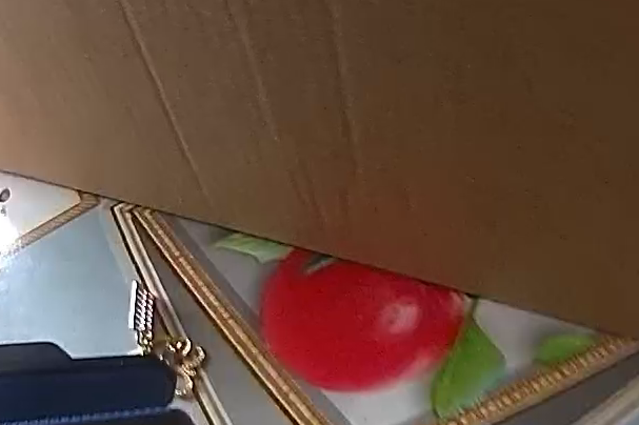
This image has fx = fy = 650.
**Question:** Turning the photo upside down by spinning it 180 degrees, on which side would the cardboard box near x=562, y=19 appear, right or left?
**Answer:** left

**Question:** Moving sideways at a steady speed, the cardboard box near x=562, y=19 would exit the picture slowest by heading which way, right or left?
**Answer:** left

